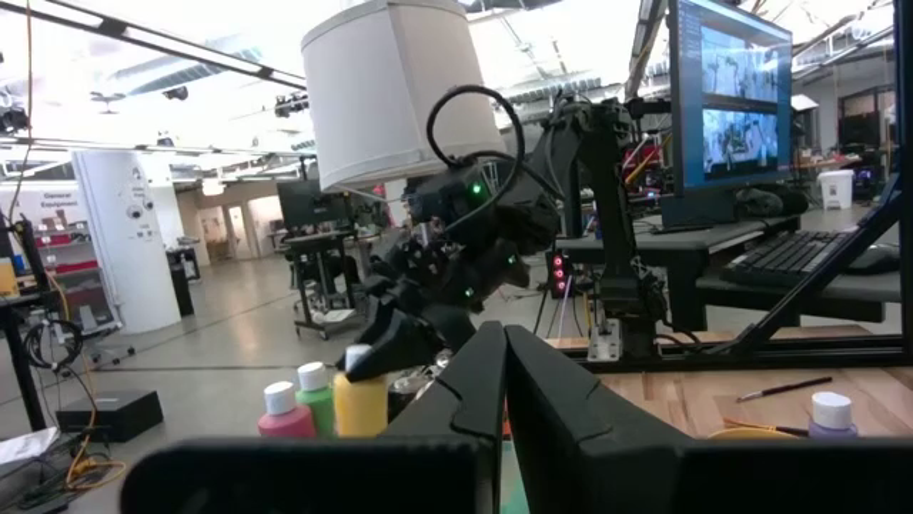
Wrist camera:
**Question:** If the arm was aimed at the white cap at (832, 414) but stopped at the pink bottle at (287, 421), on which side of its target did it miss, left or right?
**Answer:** left

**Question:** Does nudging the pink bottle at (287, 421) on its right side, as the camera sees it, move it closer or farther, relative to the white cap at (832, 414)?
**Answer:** farther

